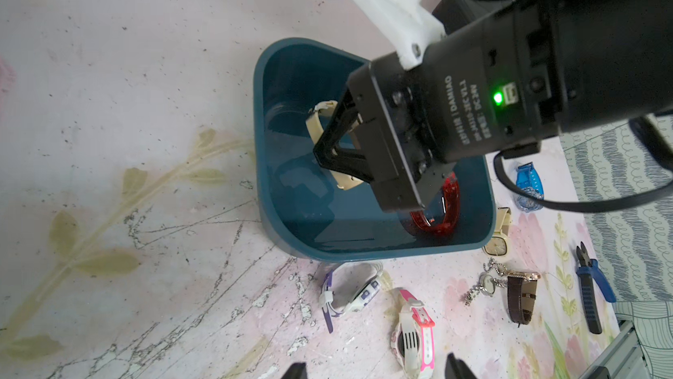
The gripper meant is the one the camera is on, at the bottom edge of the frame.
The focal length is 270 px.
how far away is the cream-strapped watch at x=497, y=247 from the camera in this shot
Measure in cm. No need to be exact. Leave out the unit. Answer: 36
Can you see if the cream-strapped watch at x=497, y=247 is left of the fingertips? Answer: No
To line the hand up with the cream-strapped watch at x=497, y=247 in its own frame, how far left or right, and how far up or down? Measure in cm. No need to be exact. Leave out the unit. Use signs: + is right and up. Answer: [16, -10]
